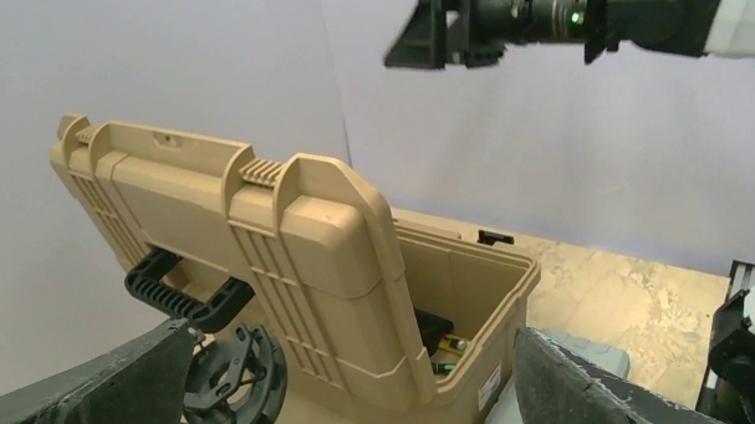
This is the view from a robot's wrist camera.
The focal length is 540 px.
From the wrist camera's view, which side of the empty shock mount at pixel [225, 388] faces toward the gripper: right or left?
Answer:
right
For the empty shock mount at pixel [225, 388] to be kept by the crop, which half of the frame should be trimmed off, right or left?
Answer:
right
